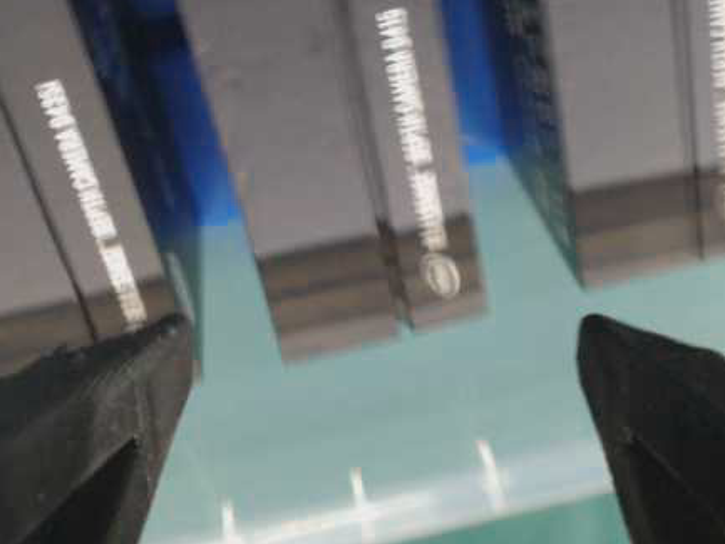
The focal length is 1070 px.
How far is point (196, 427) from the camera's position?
11.16 inches

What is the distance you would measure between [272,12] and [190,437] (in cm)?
11.3

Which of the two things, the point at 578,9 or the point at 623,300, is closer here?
the point at 578,9

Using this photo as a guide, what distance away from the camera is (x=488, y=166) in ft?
1.180

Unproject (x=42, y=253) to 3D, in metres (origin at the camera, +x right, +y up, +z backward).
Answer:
(-0.076, 0.004, -0.254)

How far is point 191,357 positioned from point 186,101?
18.2 cm

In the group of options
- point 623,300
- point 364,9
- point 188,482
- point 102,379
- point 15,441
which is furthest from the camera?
point 623,300

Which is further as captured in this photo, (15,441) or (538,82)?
(538,82)

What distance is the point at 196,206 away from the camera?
13.80 inches

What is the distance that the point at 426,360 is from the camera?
0.291 metres

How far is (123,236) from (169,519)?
0.224 ft

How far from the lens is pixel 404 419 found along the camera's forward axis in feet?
0.886

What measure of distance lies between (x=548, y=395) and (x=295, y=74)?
0.327 feet

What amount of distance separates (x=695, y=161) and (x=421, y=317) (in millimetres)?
79

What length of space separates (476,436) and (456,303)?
0.118 ft

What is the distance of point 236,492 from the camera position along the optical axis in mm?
255

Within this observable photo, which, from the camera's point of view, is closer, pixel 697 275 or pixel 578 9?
pixel 578 9

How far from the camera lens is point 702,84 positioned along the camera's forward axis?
0.255m

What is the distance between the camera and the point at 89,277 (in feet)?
0.849

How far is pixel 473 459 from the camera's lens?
24.9cm

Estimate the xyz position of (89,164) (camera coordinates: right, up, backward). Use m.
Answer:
(-0.063, 0.025, -0.247)

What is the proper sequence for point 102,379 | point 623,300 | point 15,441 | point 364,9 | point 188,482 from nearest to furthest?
point 15,441 < point 102,379 < point 364,9 < point 188,482 < point 623,300

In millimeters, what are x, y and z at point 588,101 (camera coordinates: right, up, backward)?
(54, 41, -254)
